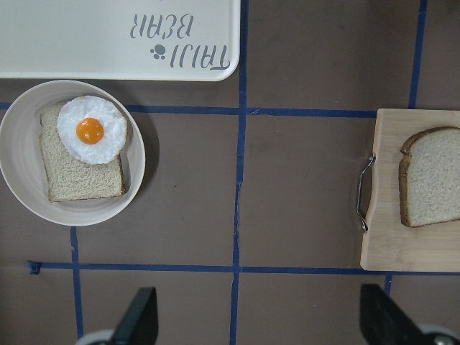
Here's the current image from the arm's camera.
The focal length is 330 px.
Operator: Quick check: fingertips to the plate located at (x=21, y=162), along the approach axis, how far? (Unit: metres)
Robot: 0.312
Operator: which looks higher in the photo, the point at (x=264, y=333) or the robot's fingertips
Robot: The robot's fingertips
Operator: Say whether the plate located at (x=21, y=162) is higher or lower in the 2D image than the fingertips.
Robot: Higher
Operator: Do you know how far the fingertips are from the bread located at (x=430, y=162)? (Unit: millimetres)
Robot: 398
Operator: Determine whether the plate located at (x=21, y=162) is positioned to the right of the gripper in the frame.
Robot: No
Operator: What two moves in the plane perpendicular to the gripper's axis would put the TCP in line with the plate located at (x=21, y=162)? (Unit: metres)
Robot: left: 0.308 / up: 0.044
